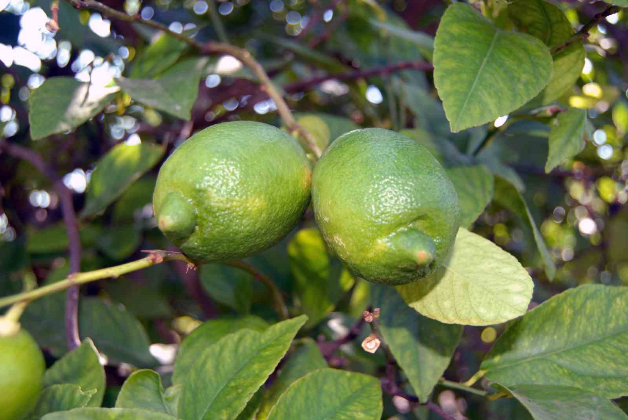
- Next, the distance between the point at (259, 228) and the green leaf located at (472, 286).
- 3.9in
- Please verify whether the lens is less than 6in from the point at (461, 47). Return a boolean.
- False
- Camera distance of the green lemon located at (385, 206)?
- 12.6in
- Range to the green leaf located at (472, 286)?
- 13.8in
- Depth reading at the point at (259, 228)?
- 13.4in
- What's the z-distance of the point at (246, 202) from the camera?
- 13.1in
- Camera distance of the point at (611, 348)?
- 14.3in
